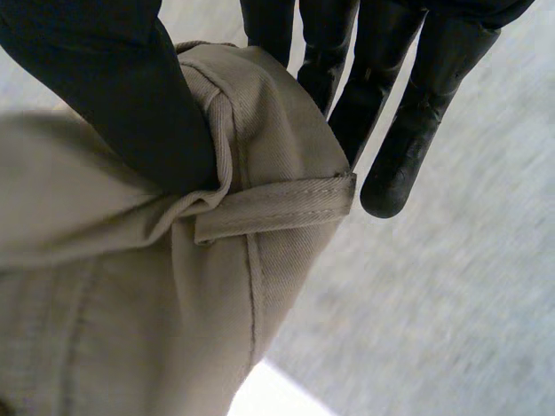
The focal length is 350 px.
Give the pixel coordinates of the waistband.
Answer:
(270,205)

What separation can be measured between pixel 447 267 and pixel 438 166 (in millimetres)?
166

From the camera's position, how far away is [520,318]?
0.562 m

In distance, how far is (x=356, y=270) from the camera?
58.6 centimetres

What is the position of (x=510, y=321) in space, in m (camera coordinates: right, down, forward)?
(0.377, 0.184, 0.564)

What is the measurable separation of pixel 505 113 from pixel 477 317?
1.086ft

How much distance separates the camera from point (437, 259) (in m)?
0.571

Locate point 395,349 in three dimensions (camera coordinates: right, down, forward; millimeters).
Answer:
(198, 239, 586)

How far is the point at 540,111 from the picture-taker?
542 mm

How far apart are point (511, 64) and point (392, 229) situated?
0.317 metres

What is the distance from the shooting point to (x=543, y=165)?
546 mm

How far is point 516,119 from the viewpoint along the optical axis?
0.547 m

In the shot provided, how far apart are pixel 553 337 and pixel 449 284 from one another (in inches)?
7.11

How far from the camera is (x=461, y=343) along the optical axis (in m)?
0.574

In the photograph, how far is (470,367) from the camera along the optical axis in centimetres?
57.5
